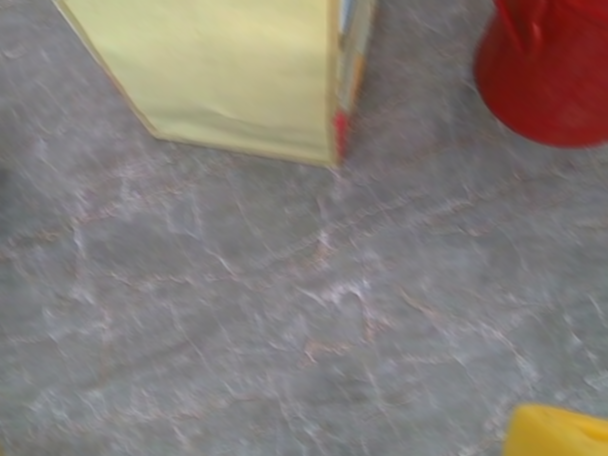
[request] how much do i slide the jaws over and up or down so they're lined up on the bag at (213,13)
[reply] left: 1.2 cm, then up: 5.3 cm
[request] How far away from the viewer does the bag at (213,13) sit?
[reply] 19.1 cm
